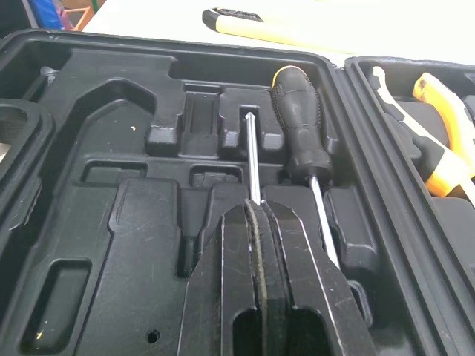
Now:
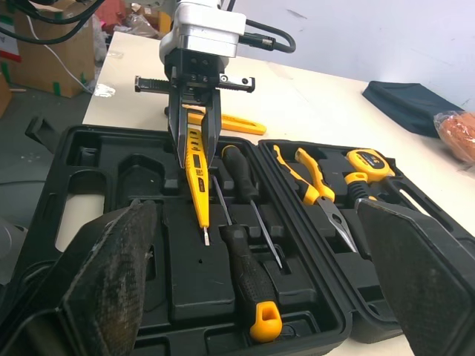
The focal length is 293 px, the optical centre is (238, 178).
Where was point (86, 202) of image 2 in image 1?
hidden
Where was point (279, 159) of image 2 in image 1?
[383, 94]
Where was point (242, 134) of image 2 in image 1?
[320, 53]
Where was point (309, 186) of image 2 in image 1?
[445, 152]
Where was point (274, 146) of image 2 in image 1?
[376, 69]
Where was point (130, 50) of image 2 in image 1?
out of view
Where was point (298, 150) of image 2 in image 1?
[423, 77]
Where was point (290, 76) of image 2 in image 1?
out of view
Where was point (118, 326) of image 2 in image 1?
on the gripper
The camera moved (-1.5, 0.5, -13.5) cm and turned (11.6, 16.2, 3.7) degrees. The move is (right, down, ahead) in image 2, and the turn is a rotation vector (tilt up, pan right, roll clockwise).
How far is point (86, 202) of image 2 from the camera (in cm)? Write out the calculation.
In image 1: hidden, so can't triangulate
Depth: about 23.9 cm
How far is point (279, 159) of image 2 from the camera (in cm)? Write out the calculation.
In image 1: (383, 94)
Lens distortion: small
Without the rotation = (383, 94) rotated by (-11.6, -16.2, -3.7) degrees = (284, 155)
Shift in x = 284 - 279 = 5 px, too small to triangulate
Depth: about 32.3 cm
